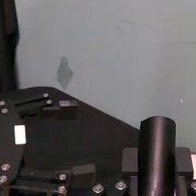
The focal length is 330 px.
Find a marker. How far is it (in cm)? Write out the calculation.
Location: (157, 169)
Edge pixels: (138, 172), (175, 173)
Size in the image = sqrt((175 - 138)^2 + (173 - 172)^2) = 37 px
Real size: about 1.8 cm
Depth = focal length * real size / size in the image = 330 * 1.8 / 37 = 16.1 cm
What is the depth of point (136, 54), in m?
0.550
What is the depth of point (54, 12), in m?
0.704
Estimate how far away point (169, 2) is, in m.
0.482
